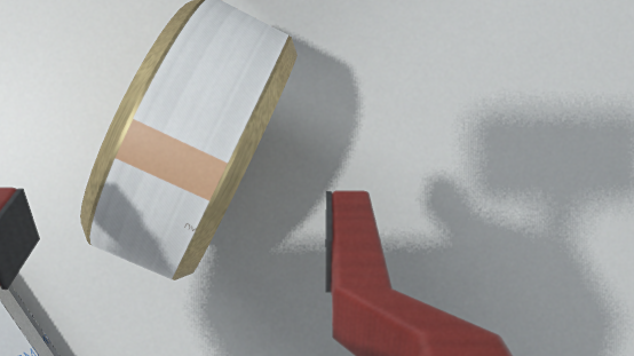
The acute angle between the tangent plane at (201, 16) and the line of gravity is 42 deg.
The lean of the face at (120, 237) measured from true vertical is 41 deg.
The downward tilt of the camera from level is 81 deg.
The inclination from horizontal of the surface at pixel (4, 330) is 0 deg.
